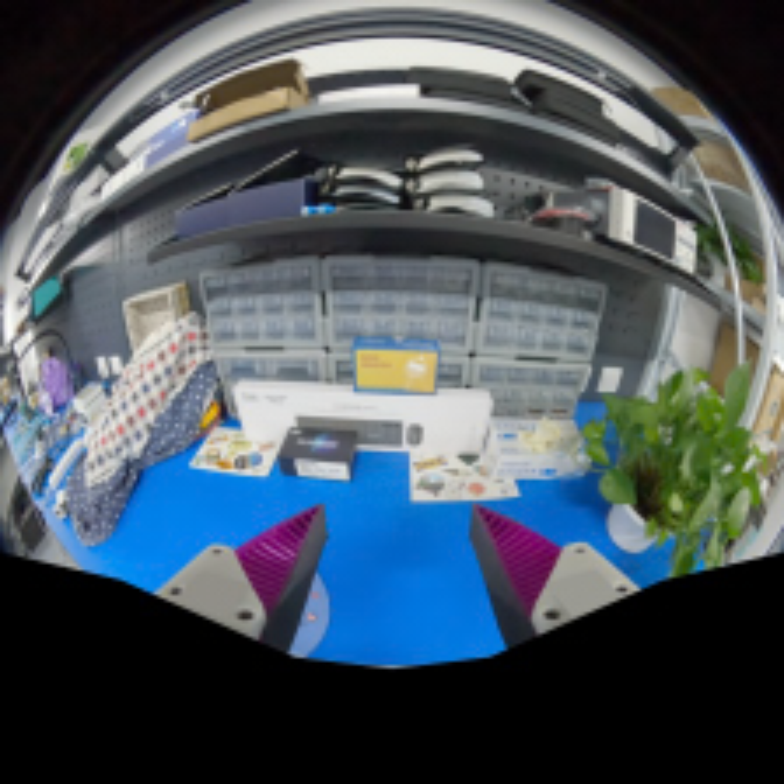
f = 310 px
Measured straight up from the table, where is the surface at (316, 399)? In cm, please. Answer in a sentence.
Measured up from the table, the surface at (316, 399) is at 12.3cm.
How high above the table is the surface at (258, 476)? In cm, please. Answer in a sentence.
Relative to the table, the height of the surface at (258, 476) is 0.0cm.
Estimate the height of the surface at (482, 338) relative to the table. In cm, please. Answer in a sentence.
Measured up from the table, the surface at (482, 338) is at 23.5cm.
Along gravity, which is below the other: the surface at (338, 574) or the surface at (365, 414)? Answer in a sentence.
Of the surface at (338, 574) and the surface at (365, 414), the surface at (338, 574) is lower.
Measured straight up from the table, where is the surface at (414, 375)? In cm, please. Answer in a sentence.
Relative to the table, the height of the surface at (414, 375) is 18.3cm.
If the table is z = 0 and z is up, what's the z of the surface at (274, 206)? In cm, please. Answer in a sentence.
Measured up from the table, the surface at (274, 206) is at 48.5cm.
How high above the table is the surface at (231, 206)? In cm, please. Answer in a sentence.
The surface at (231, 206) is 50.1cm above the table.
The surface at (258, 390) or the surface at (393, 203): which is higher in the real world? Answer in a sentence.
Of the surface at (258, 390) and the surface at (393, 203), the surface at (393, 203) is higher.
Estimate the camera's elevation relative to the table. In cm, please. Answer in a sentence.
The lens's height over the table is 43.3cm.
